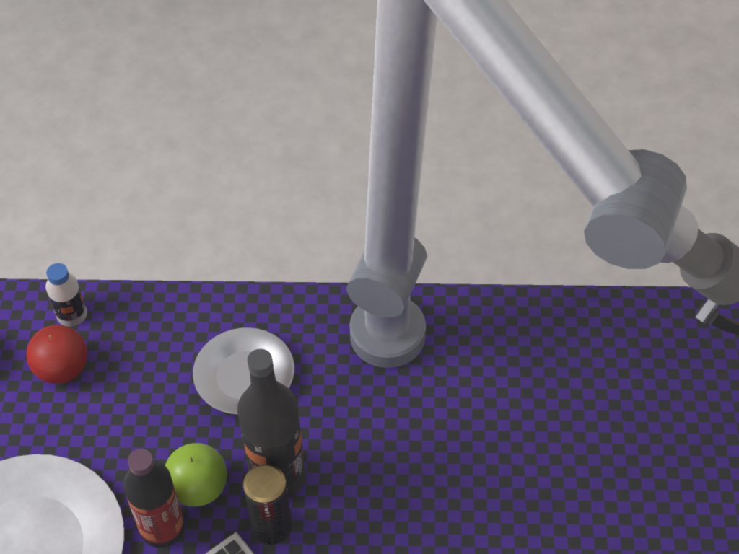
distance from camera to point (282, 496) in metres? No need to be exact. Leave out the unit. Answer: 1.7
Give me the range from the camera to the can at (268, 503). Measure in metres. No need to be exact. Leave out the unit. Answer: 1.7
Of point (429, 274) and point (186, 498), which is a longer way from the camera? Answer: point (429, 274)
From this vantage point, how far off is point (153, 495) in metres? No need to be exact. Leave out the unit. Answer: 1.7
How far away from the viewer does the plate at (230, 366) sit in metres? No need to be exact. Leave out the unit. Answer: 1.9
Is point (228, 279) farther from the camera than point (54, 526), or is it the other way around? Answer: point (228, 279)
